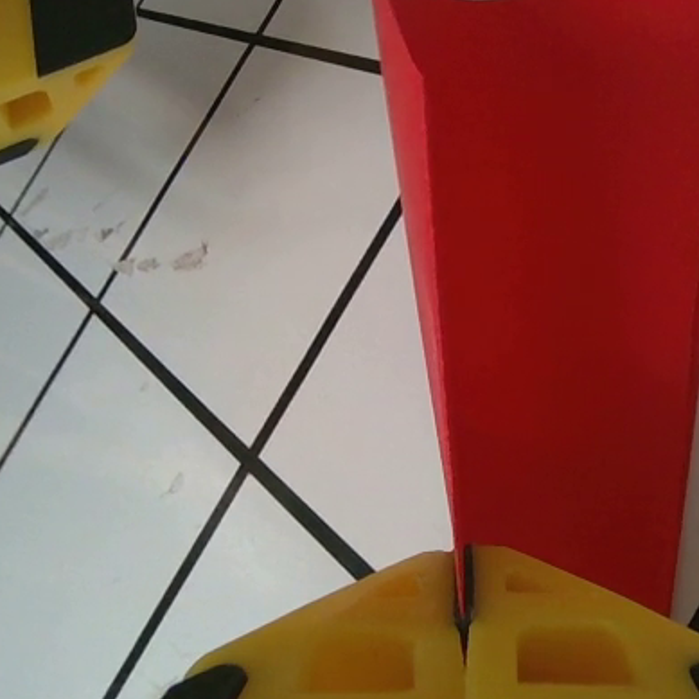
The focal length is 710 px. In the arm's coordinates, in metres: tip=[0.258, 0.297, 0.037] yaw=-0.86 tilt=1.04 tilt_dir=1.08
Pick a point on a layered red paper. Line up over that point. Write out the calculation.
Layered red paper: pixel (552, 110)
Going straight down, the gripper lands at: (555, 608)
Error right in the picture ≈ 0.011 m
Error up in the picture ≈ 0.093 m
Picture right, in the arm's axes = (cos(yaw), sin(yaw)) = (cos(-0.86), sin(-0.86)) = (0.652, -0.758)
Picture up, in the arm's axes = (-sin(yaw), cos(yaw)) = (0.758, 0.652)
Move = error right * picture right + error up * picture up = 0.011 * (0.652, -0.758) + 0.093 * (0.758, 0.652) = (0.078, 0.052) m
Target = tip + move = (0.258, 0.297) + (0.078, 0.052) = (0.336, 0.349) m
Distance to move = sqrt(0.078^2 + 0.052^2) = 0.094 m
Already lined up (within 0.02 m)? 0.094 >= 0.02, so no
